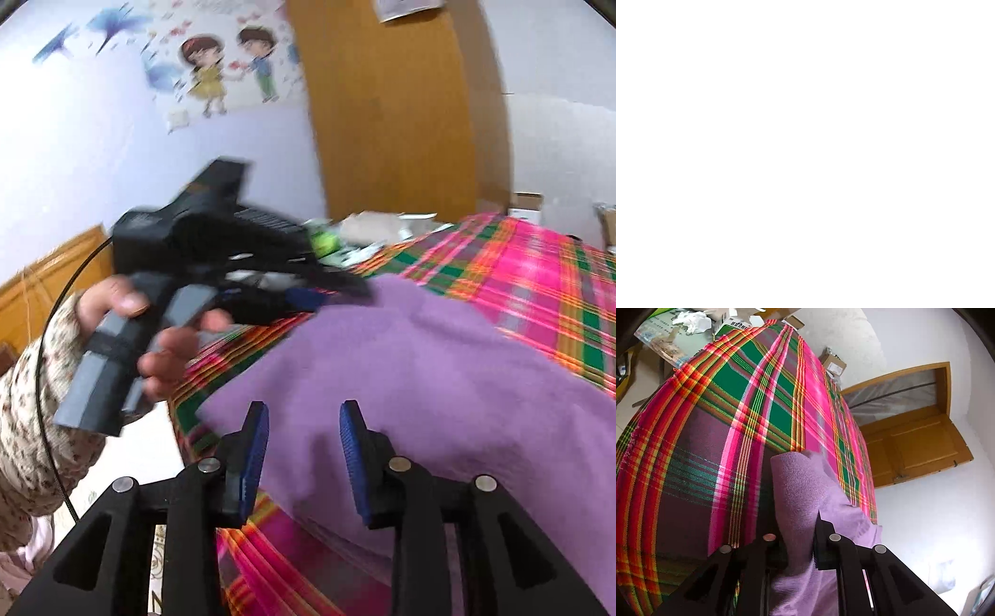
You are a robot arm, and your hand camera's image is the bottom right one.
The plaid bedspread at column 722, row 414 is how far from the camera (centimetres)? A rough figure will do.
Around 10 cm
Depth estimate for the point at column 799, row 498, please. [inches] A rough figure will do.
Around 4 in
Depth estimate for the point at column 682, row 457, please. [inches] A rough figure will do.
Around 3 in
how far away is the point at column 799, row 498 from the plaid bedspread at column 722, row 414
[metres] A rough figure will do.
Around 0.09 m
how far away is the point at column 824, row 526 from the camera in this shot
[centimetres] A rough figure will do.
Around 10 cm
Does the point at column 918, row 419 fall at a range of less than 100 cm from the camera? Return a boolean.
False
